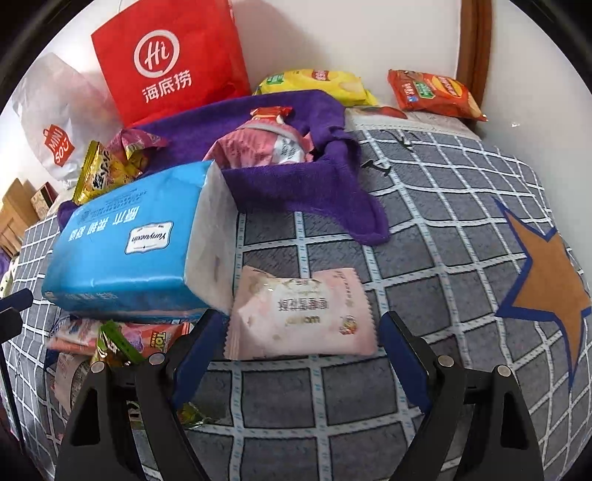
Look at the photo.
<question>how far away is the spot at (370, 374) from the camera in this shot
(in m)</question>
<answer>Around 0.101 metres</answer>
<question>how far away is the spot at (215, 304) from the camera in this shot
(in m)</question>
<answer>Around 0.104 metres</answer>
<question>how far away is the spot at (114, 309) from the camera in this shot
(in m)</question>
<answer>Around 0.099 metres</answer>
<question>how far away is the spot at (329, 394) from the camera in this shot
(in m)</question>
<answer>Around 0.097 metres</answer>
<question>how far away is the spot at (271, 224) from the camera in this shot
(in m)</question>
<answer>Around 0.162 metres</answer>
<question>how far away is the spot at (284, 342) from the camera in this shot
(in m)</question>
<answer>Around 0.106 metres</answer>
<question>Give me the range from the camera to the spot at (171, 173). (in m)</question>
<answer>Around 0.116 metres</answer>
